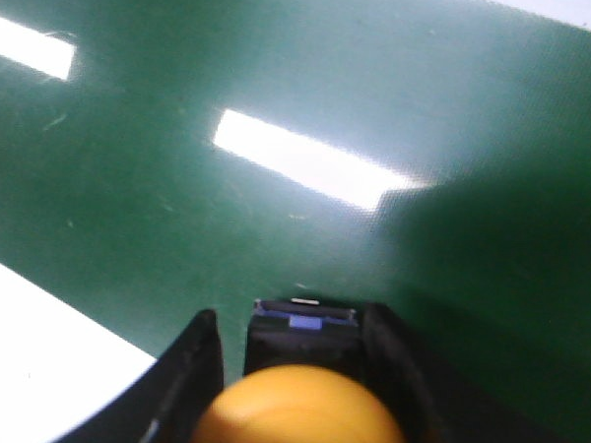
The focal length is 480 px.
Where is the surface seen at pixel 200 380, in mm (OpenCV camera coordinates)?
(-18, 29, 90)

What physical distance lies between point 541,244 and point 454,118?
0.142 feet

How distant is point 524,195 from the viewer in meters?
0.140

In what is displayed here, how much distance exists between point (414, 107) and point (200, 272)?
0.089m

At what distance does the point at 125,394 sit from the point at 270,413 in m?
0.024

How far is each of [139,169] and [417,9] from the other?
0.108 m

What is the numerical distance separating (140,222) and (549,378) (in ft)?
0.459

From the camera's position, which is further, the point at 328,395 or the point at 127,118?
the point at 127,118

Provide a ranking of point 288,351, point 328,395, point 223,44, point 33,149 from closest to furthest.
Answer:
point 328,395 → point 288,351 → point 223,44 → point 33,149

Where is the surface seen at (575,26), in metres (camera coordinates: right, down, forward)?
(0.077, -0.054, 0.135)

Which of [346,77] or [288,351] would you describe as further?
[346,77]

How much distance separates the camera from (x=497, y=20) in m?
0.140

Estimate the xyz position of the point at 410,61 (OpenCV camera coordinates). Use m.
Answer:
(0.035, -0.048, 0.147)

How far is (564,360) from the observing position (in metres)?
0.138

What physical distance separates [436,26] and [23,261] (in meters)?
0.172

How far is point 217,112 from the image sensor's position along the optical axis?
0.545 feet

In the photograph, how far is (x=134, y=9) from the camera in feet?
0.573

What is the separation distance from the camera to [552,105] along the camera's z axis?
0.137m

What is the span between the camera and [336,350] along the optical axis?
111 millimetres

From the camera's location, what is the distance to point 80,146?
0.186m

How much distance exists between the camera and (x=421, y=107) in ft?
0.481

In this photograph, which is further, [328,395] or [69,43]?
[69,43]

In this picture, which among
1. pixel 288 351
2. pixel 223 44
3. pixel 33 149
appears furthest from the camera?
pixel 33 149
